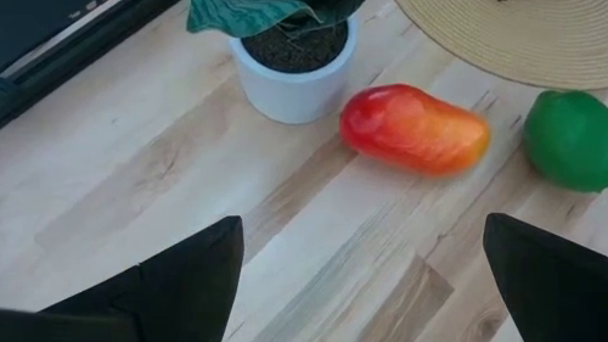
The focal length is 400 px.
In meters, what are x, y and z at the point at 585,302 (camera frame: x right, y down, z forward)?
(0.050, 0.023, 0.067)

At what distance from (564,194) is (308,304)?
241 mm

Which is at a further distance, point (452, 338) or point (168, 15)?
point (168, 15)

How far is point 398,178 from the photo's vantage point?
332mm

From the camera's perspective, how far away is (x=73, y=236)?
31.6 cm

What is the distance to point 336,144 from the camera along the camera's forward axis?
13.42 inches

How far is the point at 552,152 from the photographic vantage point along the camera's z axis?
0.29m

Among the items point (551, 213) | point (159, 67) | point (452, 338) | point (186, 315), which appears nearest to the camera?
point (186, 315)

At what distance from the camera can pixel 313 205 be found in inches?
12.80

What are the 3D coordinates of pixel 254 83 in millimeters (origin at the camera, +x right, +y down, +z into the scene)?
(-37, -66, 299)

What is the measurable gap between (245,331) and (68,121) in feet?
0.75

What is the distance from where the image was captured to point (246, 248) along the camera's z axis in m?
0.31

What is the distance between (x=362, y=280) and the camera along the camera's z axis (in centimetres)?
30.8

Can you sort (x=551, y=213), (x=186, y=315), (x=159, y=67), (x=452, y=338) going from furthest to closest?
(x=159, y=67)
(x=551, y=213)
(x=452, y=338)
(x=186, y=315)

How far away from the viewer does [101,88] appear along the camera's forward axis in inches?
13.92

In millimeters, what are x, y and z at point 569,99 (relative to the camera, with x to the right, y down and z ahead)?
(209, -56, 294)

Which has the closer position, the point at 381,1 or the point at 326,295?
the point at 326,295

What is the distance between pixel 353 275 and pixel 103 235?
0.648 ft

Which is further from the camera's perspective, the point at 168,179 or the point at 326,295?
the point at 168,179

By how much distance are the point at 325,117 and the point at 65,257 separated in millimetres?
234

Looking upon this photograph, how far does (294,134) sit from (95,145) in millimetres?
167

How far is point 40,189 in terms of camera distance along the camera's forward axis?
1.073ft

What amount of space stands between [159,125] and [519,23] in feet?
1.18
